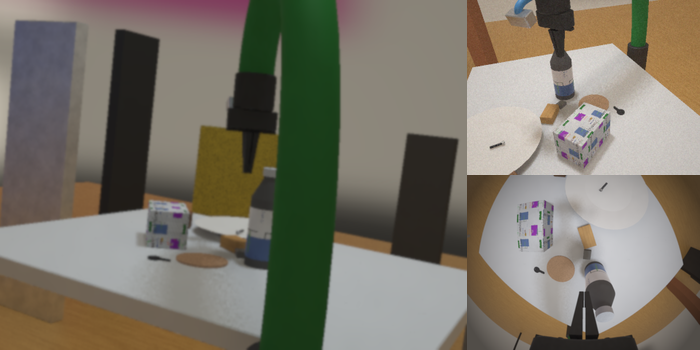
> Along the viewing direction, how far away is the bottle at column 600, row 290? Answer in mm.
158
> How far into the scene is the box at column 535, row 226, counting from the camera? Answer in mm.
171
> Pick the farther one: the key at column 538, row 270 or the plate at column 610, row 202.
key
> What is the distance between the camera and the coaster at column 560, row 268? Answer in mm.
277
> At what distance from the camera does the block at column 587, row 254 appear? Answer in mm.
252
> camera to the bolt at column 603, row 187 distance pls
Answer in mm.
185
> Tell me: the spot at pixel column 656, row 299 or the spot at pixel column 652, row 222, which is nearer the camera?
spot at pixel column 652, row 222
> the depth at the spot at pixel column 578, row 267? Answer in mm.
280
